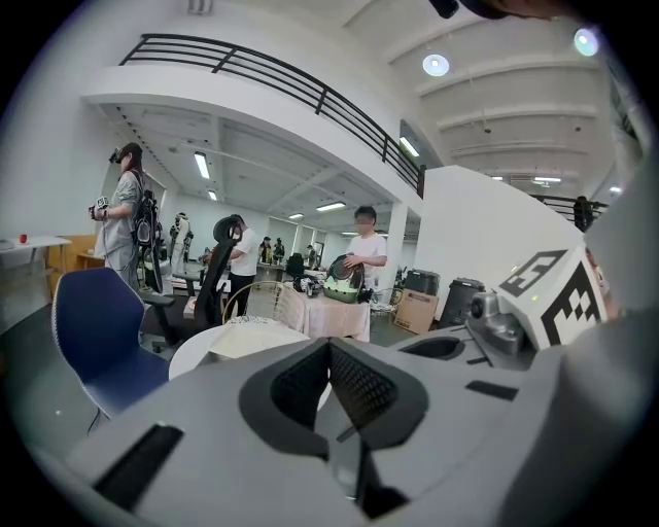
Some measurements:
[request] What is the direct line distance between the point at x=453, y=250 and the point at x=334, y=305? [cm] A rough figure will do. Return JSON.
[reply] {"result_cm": 325}
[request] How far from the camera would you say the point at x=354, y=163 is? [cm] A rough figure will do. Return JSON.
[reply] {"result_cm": 204}
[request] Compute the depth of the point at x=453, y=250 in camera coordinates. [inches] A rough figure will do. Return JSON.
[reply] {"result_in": 113}
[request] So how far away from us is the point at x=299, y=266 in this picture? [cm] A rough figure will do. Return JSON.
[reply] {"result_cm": 552}
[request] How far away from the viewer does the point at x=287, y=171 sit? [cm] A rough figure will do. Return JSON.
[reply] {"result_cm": 298}
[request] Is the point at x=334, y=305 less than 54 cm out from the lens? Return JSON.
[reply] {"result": false}
